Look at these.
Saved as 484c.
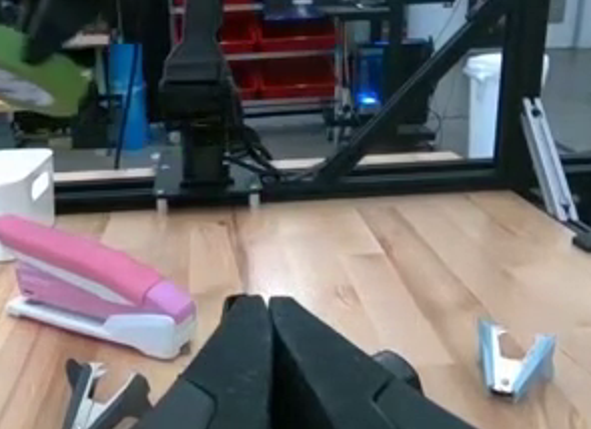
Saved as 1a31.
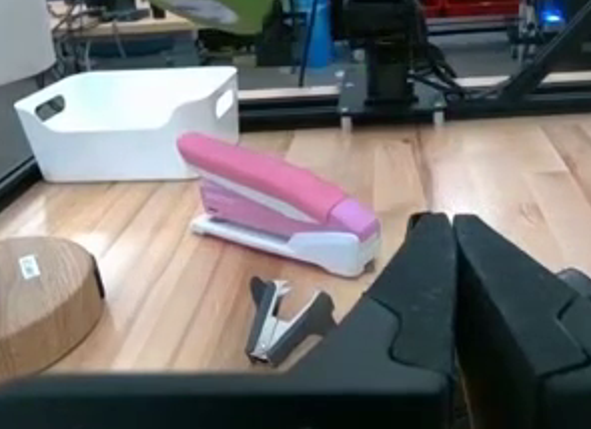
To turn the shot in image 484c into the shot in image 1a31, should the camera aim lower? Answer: yes
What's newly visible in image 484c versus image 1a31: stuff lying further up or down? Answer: up
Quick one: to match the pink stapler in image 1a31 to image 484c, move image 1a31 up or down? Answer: down
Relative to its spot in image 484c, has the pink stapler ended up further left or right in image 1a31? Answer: right
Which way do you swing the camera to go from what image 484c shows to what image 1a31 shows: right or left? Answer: left
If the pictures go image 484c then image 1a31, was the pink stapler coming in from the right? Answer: no
